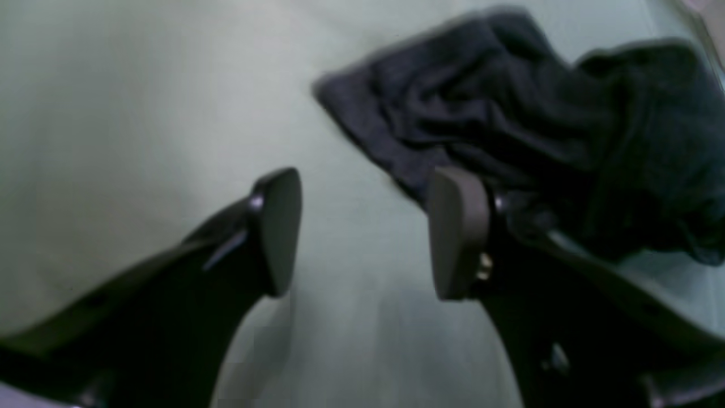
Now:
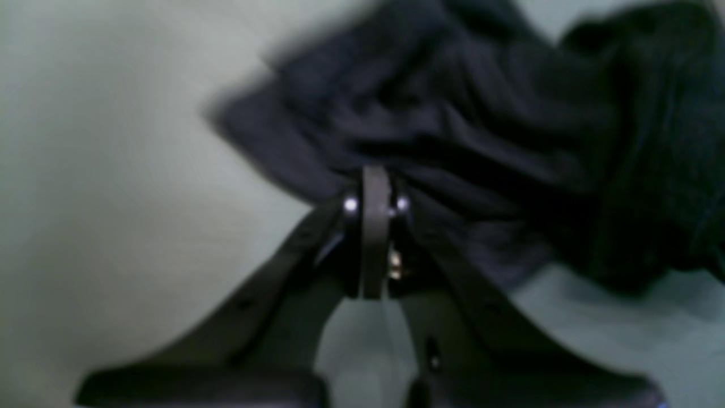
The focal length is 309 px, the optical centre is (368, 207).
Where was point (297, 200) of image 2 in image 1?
[373, 160]
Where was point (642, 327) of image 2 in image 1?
hidden
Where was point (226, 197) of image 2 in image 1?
[323, 152]
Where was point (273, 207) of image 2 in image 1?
[356, 163]
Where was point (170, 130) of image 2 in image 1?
[284, 97]
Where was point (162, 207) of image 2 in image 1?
[278, 153]
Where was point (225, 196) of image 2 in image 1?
[322, 151]
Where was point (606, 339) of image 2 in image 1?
hidden
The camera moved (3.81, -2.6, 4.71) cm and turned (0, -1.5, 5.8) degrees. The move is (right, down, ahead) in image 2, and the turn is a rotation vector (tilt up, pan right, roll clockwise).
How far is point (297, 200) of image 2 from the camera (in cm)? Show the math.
Same point in image 1: (373, 160)
Lens distortion: small
Corrected for the turn = (373, 160) rotated by (0, 1.5, -5.8) degrees = (376, 159)
Parallax in x = 376 - 297 = 79 px
Pixels from centre = 376 - 368 = 8 px
Depth = (focal length * move right - pixels from centre * move ahead) / parallax = (309 * 3.81 - 8 * 4.71) / 79 = (1177.29 - 37.68) / 79 = 1139.61 / 79 = 14.4 cm
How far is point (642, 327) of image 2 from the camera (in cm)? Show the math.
Same point in image 1: hidden, so can't triangulate
Depth: about 16.4 cm
